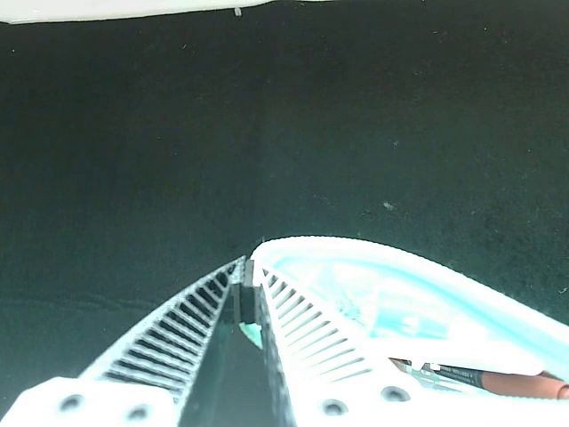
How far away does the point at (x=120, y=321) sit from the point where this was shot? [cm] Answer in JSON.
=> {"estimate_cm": 32.5}
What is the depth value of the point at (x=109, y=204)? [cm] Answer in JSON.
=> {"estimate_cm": 34.5}
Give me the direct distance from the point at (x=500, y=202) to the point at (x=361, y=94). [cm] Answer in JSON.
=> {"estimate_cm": 13.6}
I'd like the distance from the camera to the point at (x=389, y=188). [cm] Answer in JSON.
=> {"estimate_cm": 31.3}
